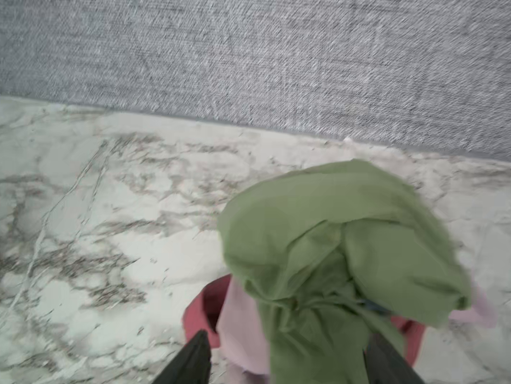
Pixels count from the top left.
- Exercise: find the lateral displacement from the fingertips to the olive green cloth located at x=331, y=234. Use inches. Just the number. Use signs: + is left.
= -1.4
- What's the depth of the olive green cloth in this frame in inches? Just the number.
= 7.5
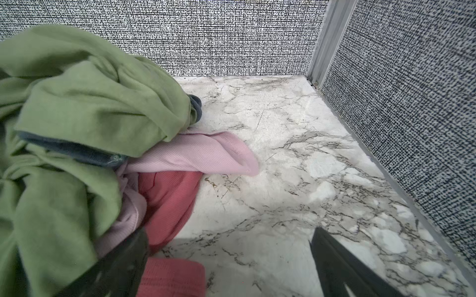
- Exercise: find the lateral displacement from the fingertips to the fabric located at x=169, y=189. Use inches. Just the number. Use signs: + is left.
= 2.5
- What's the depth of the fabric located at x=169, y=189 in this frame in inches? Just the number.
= 6.9
